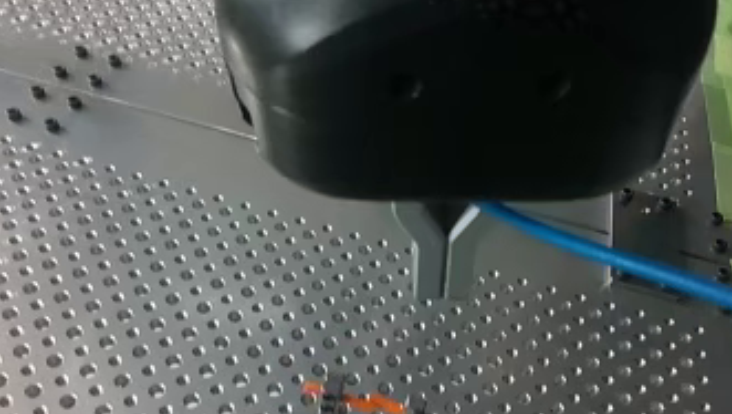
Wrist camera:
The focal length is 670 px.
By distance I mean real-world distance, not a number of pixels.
Prompt: From pixel [231, 226], how far is pixel [118, 189]?
Response: 3.3 inches

Prompt: Hey, which is nearer the camera, pixel [231, 226] or pixel [523, 373]?
Response: Pixel [523, 373]

Prompt: Checking: how far is pixel [264, 337] from my camera right now?
Response: 15.7 inches

Prompt: Straight-line distance, pixel [264, 337] to pixel [65, 49]?
Response: 13.1 inches

